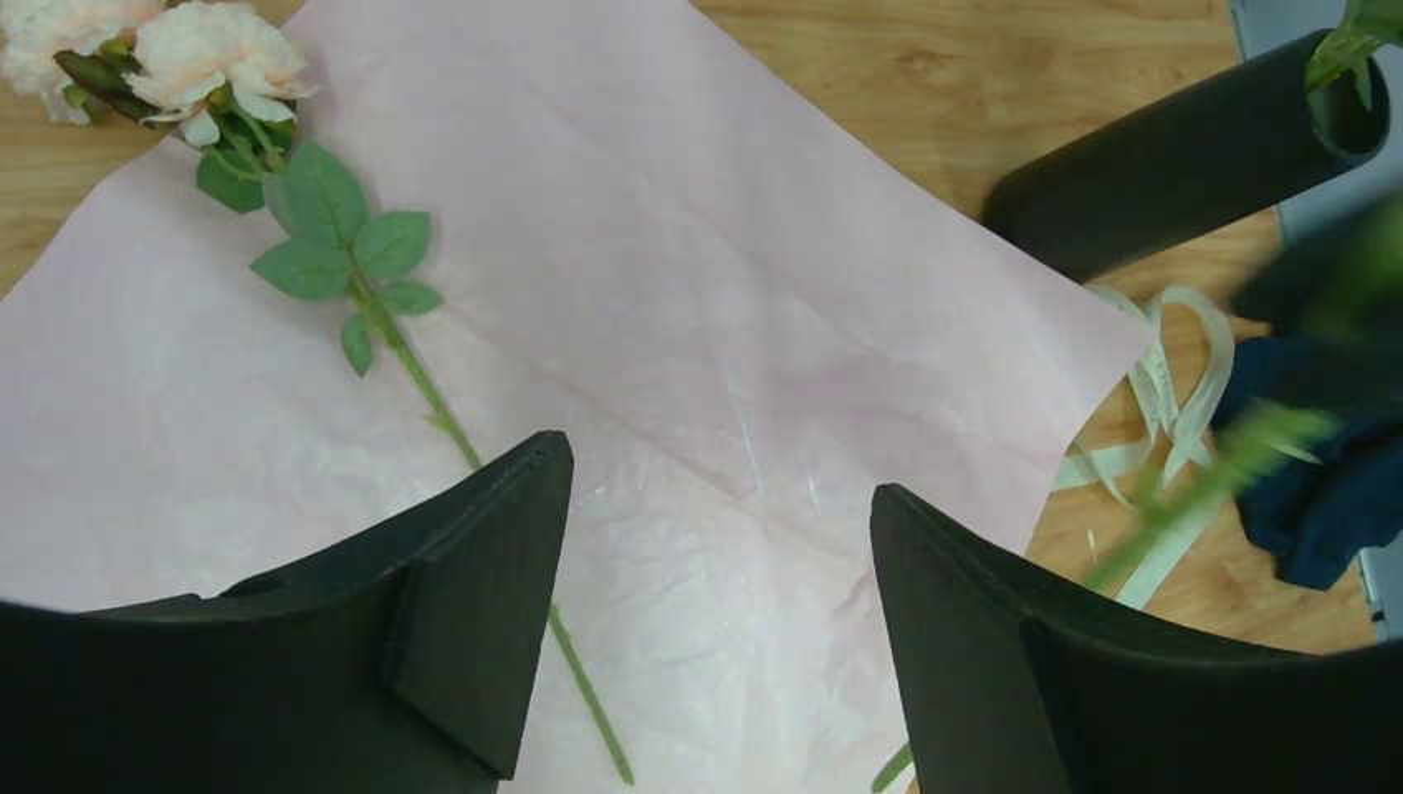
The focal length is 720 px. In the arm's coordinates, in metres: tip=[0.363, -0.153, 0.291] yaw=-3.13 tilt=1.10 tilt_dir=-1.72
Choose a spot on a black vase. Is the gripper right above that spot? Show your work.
Black vase: at (1193, 149)
Where the gripper would land: (562, 525)
Error right in the picture ≈ 0.307 m
Error up in the picture ≈ 0.208 m
Picture right, in the arm's axes = (cos(yaw), sin(yaw)) = (cos(-3.13), sin(-3.13)) = (-1.000, -0.012)
Picture up, in the arm's axes = (-sin(yaw), cos(yaw)) = (0.012, -1.000)
Move = error right × picture right + error up × picture up = 0.307 × (-1.000, -0.012) + 0.208 × (0.012, -1.000) = (-0.305, -0.212) m
Target = tip + move = (0.363, -0.153) + (-0.305, -0.212) = (0.058, -0.365) m
Length of the move = √((-0.305)² + (-0.212)²) = 0.371 m
Lined up (within 0.02 m)? 0.371 ≥ 0.02, so no
